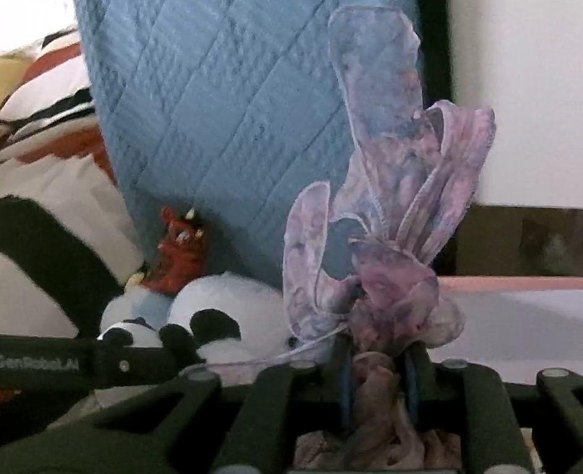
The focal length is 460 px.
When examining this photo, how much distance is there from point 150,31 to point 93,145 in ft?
1.029

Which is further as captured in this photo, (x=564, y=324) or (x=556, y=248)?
(x=556, y=248)

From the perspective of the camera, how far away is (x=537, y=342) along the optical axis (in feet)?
1.206

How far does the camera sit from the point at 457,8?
0.850ft

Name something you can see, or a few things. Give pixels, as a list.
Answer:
- purple-pink ribbon bow (385, 248)
- panda (212, 332)

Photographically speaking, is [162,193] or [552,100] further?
[162,193]

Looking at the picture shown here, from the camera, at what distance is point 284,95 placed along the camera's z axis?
1.106 ft

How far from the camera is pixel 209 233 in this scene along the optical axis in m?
0.461

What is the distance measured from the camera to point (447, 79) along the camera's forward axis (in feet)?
0.942

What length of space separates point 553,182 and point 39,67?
1112 millimetres

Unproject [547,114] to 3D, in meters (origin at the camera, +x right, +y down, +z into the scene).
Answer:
(0.173, -0.086, 0.271)

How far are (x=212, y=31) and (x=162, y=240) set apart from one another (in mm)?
208

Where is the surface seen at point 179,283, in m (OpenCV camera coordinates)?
(-0.110, 0.044, 0.438)

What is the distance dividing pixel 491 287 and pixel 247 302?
210 millimetres

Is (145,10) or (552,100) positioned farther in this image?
(145,10)

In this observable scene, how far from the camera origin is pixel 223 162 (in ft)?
1.313

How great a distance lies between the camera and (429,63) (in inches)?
11.17

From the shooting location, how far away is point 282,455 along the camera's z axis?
0.064 m
